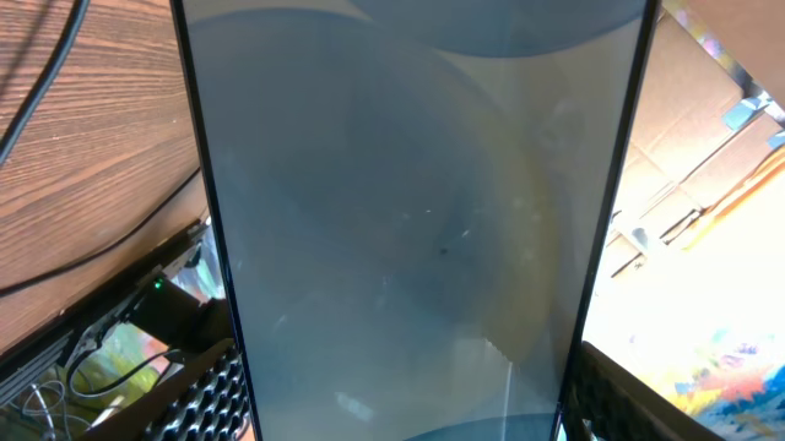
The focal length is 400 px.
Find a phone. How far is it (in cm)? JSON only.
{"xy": [412, 123], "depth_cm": 6.8}
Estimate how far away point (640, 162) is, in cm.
89.3
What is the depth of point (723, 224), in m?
0.932
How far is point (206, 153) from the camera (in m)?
0.072
